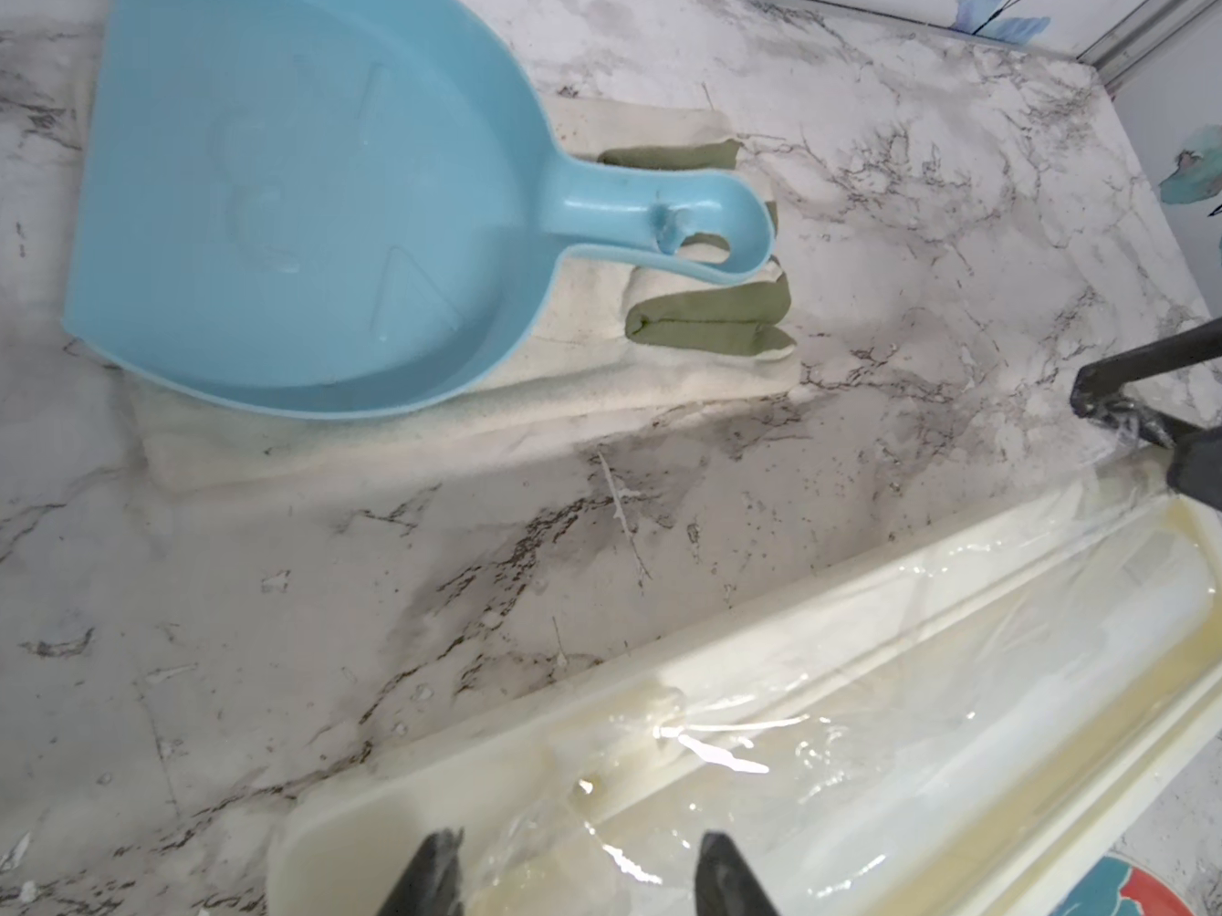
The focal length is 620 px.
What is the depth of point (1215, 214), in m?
0.539
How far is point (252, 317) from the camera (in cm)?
17.7
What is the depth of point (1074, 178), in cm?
46.1
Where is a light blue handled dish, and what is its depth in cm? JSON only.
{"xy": [338, 204], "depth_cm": 19.5}
